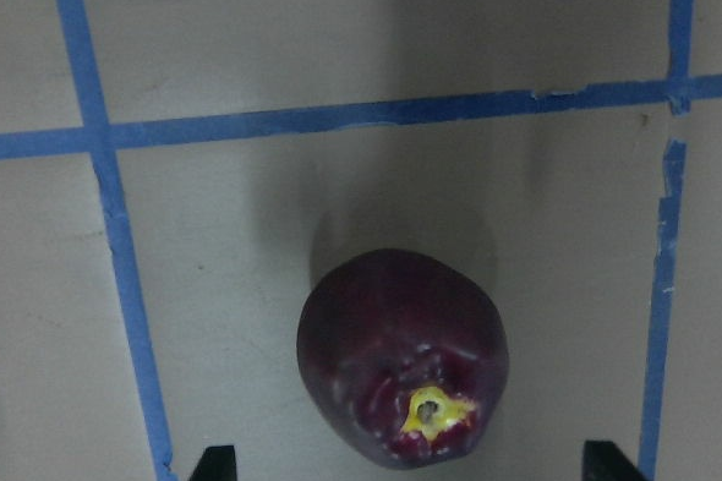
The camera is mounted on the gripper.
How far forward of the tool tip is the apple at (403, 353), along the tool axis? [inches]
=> 1.0 in
